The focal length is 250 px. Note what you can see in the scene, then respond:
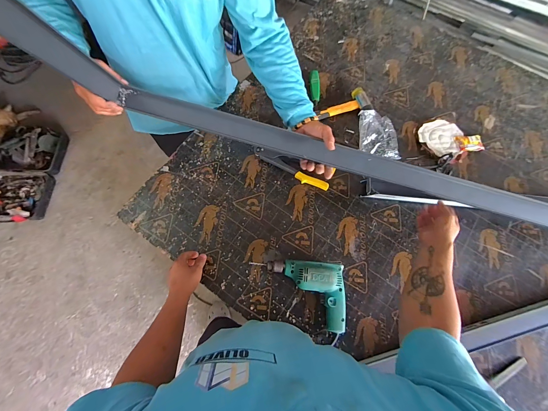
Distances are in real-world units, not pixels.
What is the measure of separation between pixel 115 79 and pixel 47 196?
1.432 metres

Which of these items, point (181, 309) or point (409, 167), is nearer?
point (181, 309)

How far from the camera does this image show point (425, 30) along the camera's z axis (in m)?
0.960

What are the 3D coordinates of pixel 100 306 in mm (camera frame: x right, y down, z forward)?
(-943, 550, 1365)

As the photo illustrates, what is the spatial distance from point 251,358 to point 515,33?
1.892 meters

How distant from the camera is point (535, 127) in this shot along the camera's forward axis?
2.744 ft

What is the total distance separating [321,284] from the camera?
0.602 meters

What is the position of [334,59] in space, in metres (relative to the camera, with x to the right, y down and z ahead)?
(0.214, -0.517, 0.897)

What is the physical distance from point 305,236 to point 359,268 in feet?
0.535

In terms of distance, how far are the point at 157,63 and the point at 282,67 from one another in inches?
11.65

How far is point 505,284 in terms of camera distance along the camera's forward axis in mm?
676

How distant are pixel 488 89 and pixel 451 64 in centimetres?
15.2

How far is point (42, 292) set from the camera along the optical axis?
1.377 m

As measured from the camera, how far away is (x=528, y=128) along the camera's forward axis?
83.8 centimetres

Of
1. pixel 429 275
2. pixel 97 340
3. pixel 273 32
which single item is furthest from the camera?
pixel 97 340

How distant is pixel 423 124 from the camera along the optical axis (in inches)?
32.18

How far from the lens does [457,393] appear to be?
0.848 ft

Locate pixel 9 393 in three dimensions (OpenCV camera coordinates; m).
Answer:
(-1.291, 0.920, 1.230)

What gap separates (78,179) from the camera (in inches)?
63.27

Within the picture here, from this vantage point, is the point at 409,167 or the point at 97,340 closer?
the point at 409,167

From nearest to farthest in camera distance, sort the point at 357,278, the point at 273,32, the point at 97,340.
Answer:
the point at 273,32 < the point at 357,278 < the point at 97,340

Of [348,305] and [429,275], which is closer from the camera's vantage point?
[429,275]

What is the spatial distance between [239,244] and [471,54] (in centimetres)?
106.9
